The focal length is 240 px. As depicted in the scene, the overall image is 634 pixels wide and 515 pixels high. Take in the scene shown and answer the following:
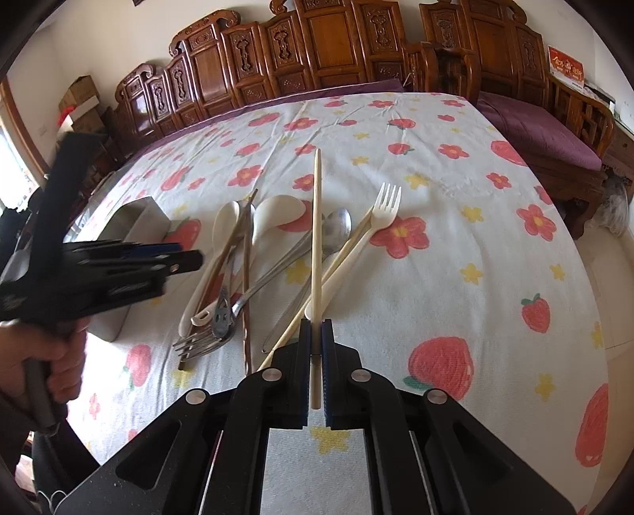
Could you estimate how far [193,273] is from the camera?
0.797 feet

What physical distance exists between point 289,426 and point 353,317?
0.119 meters

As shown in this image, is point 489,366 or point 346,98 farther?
point 346,98

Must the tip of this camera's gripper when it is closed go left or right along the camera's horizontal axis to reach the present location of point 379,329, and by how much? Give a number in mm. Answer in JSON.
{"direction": "right", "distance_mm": 45}

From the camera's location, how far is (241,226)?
0.248 metres

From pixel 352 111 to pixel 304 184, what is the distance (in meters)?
0.262

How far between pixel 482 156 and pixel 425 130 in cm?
10.7

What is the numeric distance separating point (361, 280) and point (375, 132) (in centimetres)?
27.4

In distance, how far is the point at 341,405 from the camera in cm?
6.8

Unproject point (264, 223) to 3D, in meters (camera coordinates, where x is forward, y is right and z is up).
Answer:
(0.232, -0.050, 0.043)

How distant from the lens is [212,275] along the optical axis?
0.742 feet

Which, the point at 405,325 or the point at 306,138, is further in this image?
the point at 306,138

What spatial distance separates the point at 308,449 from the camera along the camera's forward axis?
0.128m

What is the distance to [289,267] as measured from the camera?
218 mm

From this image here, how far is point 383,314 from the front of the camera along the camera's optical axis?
6.81 inches

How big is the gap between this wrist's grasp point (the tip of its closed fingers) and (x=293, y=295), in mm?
75

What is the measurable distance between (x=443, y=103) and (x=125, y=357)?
0.702 m

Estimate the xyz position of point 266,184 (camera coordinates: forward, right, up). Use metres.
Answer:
(0.308, -0.065, 0.111)

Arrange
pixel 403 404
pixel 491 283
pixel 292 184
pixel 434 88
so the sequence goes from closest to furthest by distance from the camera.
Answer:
pixel 403 404 → pixel 491 283 → pixel 292 184 → pixel 434 88

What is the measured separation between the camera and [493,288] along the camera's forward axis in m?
0.160

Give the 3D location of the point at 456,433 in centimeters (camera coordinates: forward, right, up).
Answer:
(5.0, 4.1, -4.8)

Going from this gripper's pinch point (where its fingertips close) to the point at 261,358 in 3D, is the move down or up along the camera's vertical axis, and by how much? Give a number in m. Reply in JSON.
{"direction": "down", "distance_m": 0.033}

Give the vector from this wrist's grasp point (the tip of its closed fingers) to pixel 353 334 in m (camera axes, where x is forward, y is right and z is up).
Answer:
(0.041, 0.026, -0.011)

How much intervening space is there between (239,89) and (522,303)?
1453 millimetres

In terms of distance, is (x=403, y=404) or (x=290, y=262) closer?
(x=403, y=404)

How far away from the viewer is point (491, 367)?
12.8 cm

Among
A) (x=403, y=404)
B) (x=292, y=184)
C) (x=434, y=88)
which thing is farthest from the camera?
(x=434, y=88)
